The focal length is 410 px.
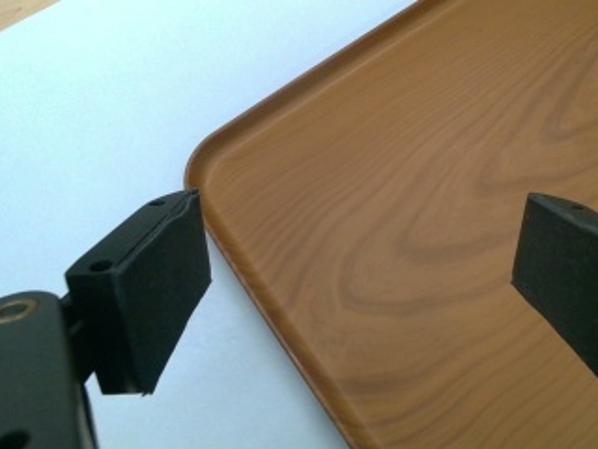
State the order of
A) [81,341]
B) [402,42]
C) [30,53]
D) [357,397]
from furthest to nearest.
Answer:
[30,53] → [402,42] → [357,397] → [81,341]

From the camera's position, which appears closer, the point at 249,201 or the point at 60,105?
the point at 249,201

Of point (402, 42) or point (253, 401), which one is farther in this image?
point (402, 42)

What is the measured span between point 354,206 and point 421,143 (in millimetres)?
55

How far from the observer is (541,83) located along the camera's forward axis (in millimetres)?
228

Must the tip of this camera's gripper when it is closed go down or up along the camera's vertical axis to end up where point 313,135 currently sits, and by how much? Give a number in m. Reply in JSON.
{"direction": "up", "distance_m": 0.049}

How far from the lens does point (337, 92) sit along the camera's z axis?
10.07 inches

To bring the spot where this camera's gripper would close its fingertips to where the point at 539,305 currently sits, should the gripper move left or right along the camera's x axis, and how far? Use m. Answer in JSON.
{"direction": "right", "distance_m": 0.045}

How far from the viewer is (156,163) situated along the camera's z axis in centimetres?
26.3

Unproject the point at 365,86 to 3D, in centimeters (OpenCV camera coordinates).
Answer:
(4.2, -8.7, 25.3)

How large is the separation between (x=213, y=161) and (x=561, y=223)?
0.658ft

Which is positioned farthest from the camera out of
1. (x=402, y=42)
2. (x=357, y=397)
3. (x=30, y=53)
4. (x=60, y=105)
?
(x=30, y=53)

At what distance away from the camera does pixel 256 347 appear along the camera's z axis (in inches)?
7.89

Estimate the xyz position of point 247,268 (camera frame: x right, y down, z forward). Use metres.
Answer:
(-0.026, 0.023, 0.216)

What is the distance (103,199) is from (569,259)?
0.823ft

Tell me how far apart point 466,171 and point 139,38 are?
0.855 feet

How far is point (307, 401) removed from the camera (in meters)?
0.18

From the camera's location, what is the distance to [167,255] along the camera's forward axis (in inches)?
3.43

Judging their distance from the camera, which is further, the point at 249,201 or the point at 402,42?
the point at 402,42

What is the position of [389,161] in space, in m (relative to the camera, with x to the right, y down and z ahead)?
(0.052, -0.035, 0.227)

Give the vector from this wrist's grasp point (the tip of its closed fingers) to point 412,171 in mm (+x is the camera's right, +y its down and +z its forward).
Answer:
(49, -25, 114)

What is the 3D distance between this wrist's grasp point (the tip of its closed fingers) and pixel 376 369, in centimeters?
10.7

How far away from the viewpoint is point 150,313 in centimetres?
8.1

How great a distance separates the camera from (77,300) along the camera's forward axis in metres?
0.07

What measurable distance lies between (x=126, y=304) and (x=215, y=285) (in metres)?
0.15

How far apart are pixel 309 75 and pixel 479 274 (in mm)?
158

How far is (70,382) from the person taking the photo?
0.185ft
